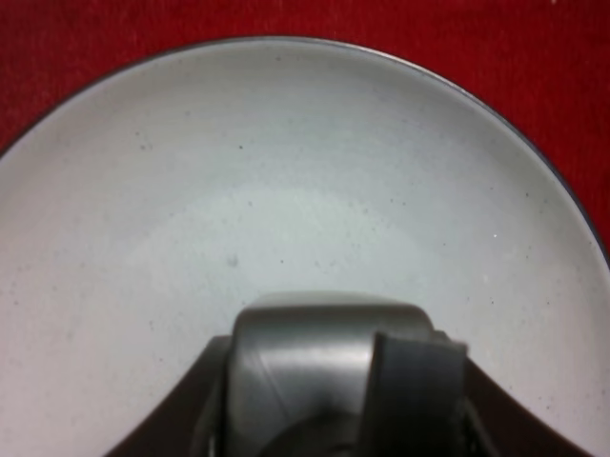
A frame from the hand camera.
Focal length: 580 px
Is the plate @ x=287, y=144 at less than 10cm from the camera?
No.
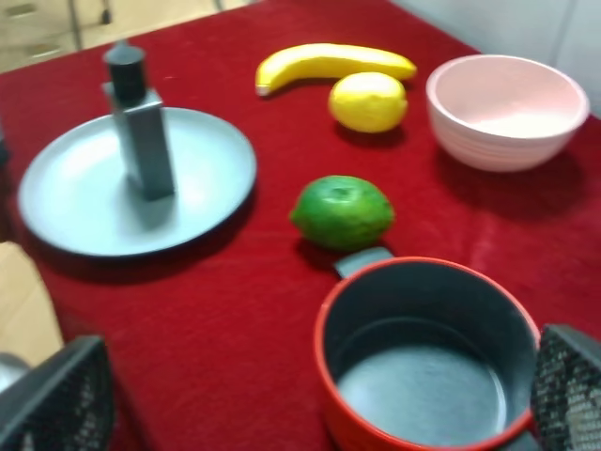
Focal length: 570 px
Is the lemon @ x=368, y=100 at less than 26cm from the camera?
No.
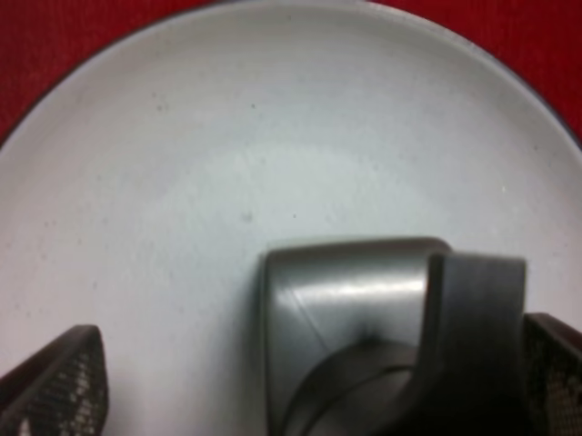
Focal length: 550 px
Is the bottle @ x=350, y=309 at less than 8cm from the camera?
No.
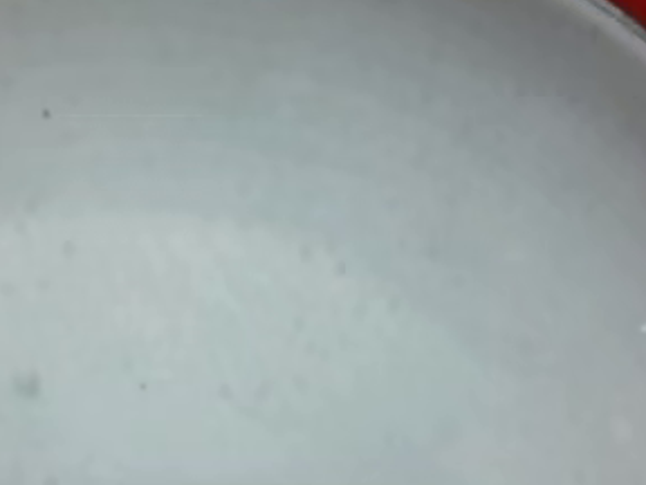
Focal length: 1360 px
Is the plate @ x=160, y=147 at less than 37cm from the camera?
Yes.
